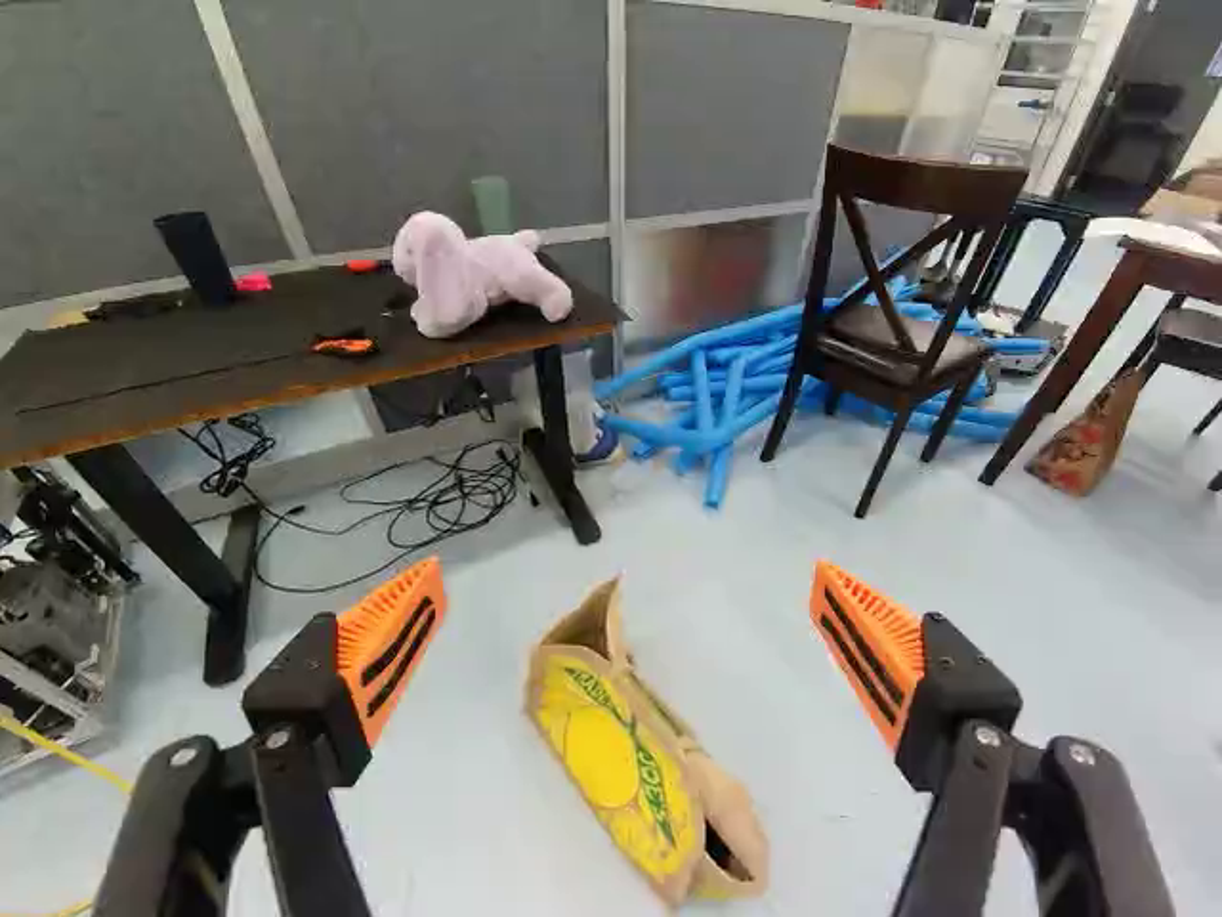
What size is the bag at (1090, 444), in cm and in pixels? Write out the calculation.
Physical span ≈ 35.9 cm
Endpoints: (1050, 485), (1136, 398)
Apparent span = √((1136 − 1050)² + (485 − 398)²) = 122 px
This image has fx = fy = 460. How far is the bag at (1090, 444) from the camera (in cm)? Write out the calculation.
Distance from the camera = focal length × physical span ÷ apparent span = 460 × 35.9 ÷ 122 = 135.4 cm
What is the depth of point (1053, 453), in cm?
144.6
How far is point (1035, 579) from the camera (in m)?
1.198
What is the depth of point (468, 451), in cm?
162.0
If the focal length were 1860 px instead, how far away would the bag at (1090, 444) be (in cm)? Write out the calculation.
Distance from the camera = focal length × physical span ÷ apparent span = 1860 × 35.9 ÷ 122 = 547.3 cm
